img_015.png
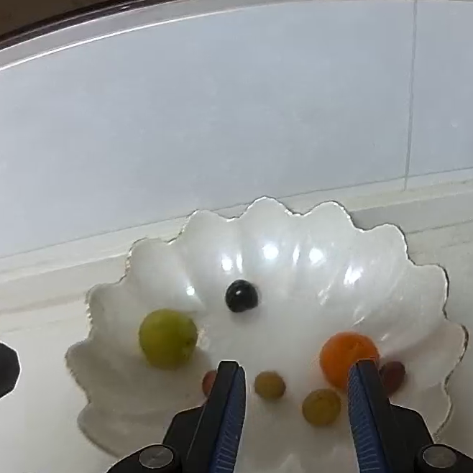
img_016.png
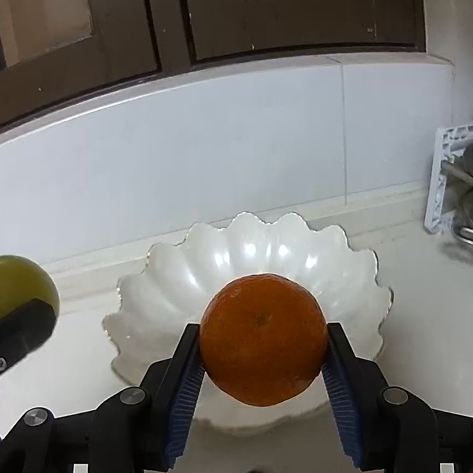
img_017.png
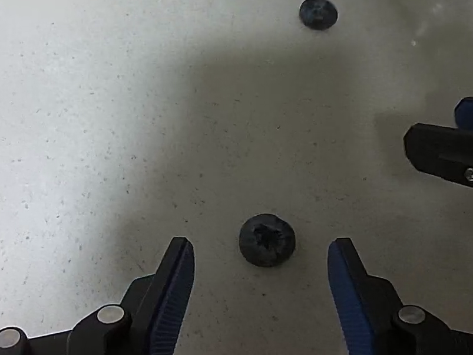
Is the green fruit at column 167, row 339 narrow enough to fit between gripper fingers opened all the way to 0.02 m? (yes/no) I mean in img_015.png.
no
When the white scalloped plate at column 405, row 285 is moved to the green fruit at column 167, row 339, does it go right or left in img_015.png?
left
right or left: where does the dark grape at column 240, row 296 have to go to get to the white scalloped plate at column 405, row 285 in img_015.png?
right
